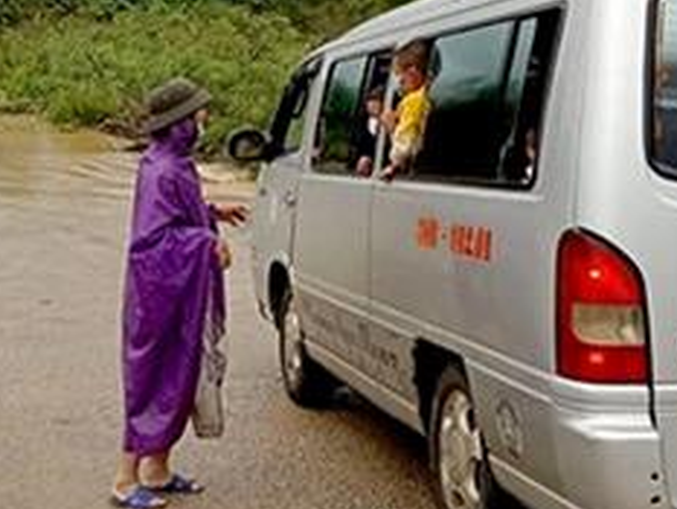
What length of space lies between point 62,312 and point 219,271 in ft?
17.7

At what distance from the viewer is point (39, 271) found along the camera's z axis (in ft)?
42.2

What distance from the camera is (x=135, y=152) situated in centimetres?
2594

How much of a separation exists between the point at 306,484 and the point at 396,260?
1253 millimetres

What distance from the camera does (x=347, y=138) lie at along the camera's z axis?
6.40 meters

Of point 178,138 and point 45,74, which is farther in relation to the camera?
point 45,74

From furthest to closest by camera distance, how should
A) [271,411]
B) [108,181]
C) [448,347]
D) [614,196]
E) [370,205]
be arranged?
[108,181] > [271,411] > [370,205] > [448,347] > [614,196]

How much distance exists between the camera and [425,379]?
5.22 metres

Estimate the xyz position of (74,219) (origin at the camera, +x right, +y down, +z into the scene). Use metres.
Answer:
(-2.95, -0.39, 16.63)

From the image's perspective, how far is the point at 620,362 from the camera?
3848mm

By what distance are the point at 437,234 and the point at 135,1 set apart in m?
50.8

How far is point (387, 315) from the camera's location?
5517 millimetres

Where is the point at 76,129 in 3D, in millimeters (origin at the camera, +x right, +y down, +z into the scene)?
(-5404, -2582, 30605)

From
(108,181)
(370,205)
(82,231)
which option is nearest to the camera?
(370,205)

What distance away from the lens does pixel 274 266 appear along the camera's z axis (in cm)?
757

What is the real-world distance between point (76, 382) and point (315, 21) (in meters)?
33.4

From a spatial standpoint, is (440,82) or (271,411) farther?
(271,411)

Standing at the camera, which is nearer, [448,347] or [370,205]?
[448,347]

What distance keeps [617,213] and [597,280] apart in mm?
180

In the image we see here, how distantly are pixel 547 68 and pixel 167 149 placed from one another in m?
1.79

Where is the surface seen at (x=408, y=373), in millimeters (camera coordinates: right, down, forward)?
(249, 423, 5369)

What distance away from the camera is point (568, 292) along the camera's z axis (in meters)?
3.92

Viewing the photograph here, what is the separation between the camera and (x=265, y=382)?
27.1ft
